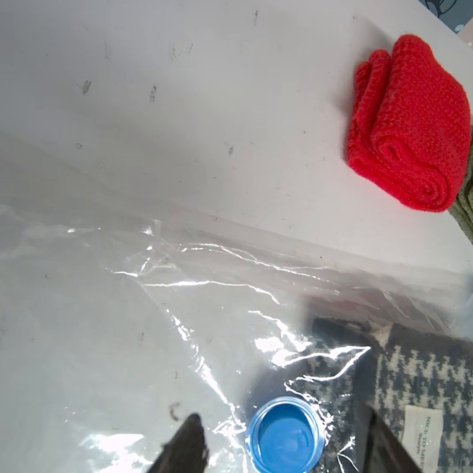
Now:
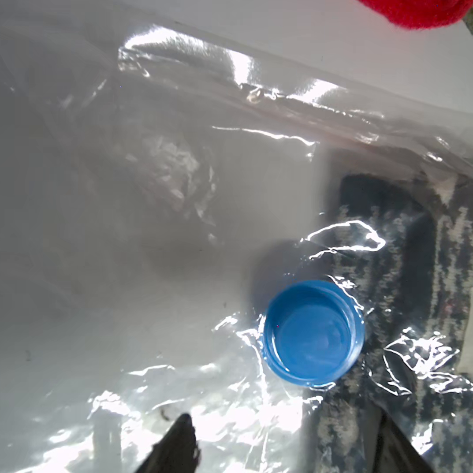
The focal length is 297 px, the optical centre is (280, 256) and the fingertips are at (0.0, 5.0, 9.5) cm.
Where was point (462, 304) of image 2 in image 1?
[398, 418]
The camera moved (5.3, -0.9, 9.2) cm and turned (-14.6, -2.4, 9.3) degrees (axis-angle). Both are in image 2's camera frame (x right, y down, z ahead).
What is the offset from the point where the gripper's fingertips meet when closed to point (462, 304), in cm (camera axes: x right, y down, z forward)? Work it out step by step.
In image 1: (398, 418)
Lens distortion: small, but non-square pixels can throw off triangulation
Estimated depth: about 16.9 cm
Right of the camera = (x - centre x) * depth / focal length = (462 - 280) * 16.9 / 297 = 10.4 cm
Down from the camera = (y - centre y) * depth / focal length = (304 - 256) * 16.9 / 297 = 2.7 cm
From the fingertips = (right, down, depth) - fingertips = (10.4, 2.7, 16.9) - (0.0, 5.0, 9.5) = (10.4, -2.3, 7.4) cm
If I closed now, would that point be between the fingertips? no
